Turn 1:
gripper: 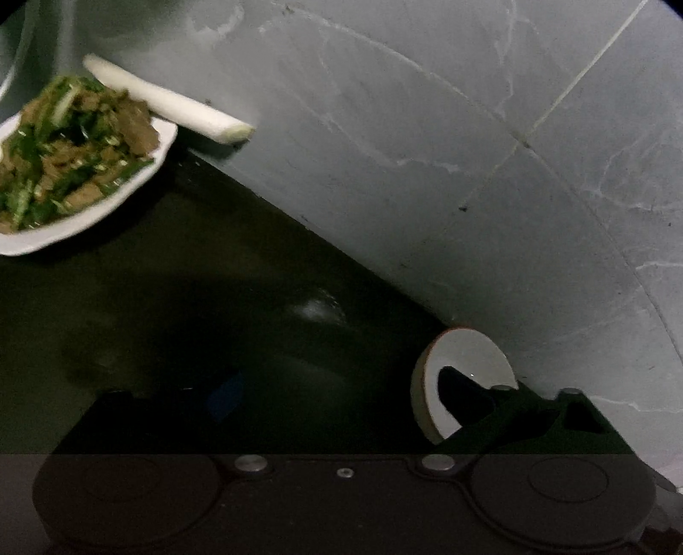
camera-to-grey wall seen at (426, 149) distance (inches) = 6.3
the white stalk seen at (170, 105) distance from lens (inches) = 6.9
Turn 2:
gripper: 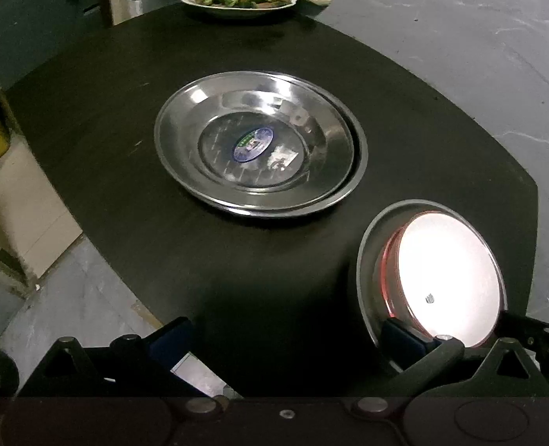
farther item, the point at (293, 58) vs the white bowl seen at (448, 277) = point at (293, 58)
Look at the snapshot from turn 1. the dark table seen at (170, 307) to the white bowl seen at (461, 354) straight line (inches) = 7.5
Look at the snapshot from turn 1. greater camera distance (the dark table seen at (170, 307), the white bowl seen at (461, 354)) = white bowl
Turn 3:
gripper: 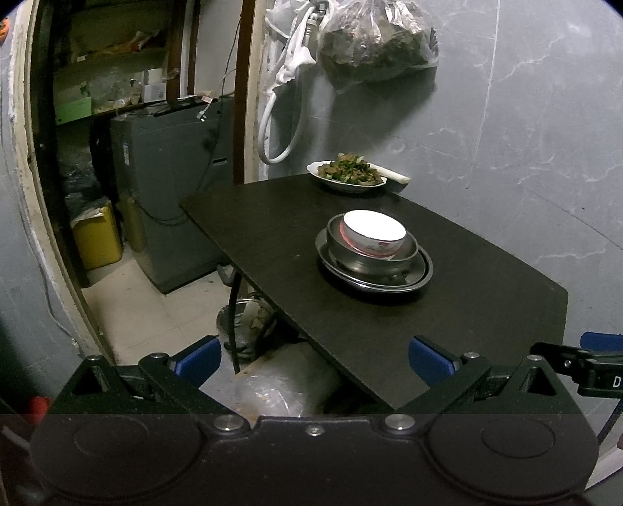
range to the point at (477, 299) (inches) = 15.4
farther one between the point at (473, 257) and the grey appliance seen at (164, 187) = grey appliance seen at (164, 187)
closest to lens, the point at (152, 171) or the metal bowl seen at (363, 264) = metal bowl seen at (363, 264)
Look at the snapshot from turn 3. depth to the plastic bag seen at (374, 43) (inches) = 17.8
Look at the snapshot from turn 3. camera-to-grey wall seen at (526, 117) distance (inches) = 15.9
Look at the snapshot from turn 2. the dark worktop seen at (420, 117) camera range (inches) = 13.0
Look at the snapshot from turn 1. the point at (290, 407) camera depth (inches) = 6.9
